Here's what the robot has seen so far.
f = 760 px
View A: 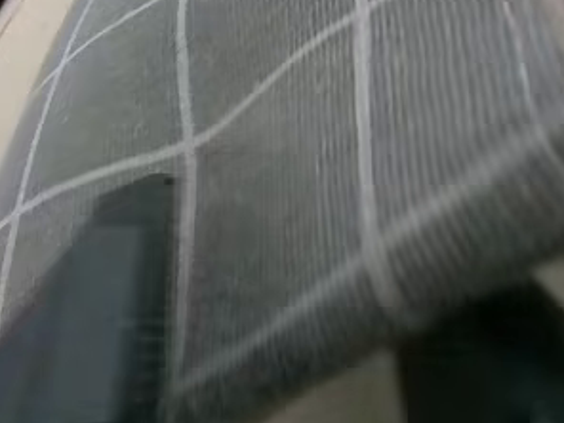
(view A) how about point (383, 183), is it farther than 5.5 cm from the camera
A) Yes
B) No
A
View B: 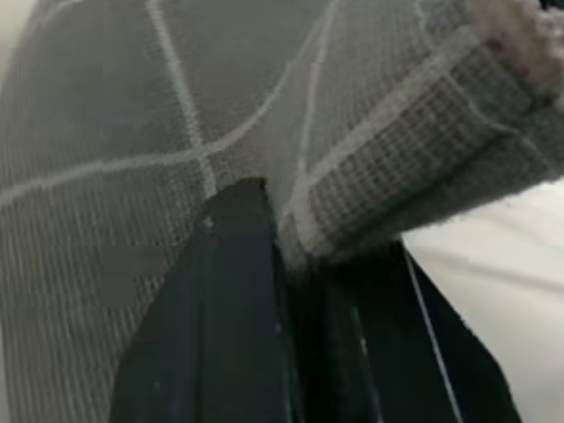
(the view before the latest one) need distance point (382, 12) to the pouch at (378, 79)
1.6 cm
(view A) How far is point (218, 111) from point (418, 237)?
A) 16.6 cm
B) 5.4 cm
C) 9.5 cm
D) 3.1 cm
B
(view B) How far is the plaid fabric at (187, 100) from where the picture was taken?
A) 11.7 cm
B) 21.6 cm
A
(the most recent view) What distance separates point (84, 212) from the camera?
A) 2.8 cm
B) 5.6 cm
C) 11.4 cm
C
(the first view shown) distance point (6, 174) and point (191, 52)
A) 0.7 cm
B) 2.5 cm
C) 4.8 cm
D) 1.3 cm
C
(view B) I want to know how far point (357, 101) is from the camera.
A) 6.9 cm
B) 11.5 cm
A
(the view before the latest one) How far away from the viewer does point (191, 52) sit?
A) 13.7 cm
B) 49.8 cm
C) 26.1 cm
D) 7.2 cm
A
